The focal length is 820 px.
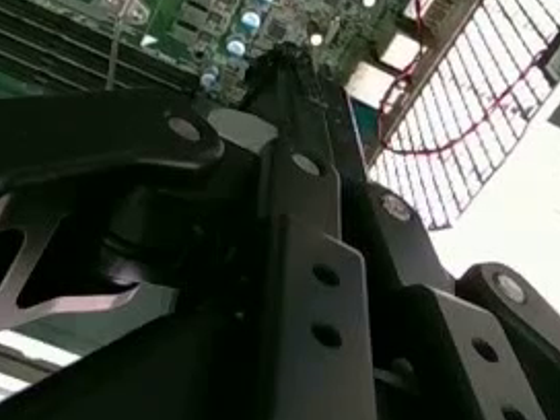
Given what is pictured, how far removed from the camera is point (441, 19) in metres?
0.34

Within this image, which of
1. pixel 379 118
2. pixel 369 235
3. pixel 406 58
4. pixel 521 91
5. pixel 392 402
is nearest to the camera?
pixel 392 402

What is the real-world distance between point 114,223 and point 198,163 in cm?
1.4

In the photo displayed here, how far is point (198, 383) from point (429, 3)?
28.3 centimetres

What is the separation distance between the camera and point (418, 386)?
3.85 inches

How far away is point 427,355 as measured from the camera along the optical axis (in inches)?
3.85

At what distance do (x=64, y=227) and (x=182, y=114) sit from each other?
0.03m

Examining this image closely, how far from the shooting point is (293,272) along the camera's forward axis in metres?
0.09

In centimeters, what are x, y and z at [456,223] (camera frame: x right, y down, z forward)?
(5.0, 0.4, 23.6)

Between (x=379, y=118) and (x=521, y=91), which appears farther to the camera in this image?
(x=379, y=118)

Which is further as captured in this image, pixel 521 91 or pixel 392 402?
pixel 521 91

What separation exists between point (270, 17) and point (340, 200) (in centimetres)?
24.1

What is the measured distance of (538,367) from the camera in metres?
0.11

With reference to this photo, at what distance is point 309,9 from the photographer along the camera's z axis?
1.164ft

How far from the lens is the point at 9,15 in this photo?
353mm

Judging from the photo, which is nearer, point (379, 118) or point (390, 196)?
point (390, 196)

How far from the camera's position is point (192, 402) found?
0.08 metres

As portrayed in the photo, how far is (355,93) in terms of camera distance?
13.65 inches

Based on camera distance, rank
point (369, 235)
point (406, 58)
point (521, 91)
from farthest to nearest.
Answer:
point (406, 58), point (521, 91), point (369, 235)

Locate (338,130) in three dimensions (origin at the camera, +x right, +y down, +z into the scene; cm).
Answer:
(1.1, -1.4, 14.8)

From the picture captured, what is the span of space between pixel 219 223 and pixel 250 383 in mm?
39

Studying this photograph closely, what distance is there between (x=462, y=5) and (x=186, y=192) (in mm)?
245

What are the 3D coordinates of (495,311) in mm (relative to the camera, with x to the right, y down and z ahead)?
(31, 14, 119)
